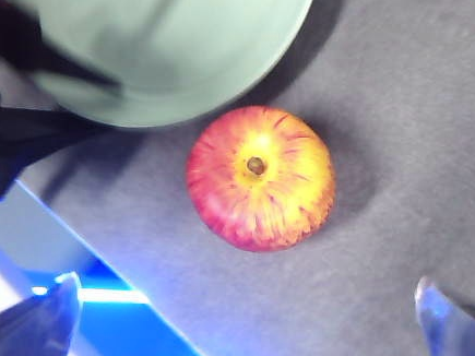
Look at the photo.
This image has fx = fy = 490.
**Looking at the picture, what's the actual width of the apple?
[1] 4.9 centimetres
[2] 3.4 centimetres
[3] 7.0 centimetres**
[3]

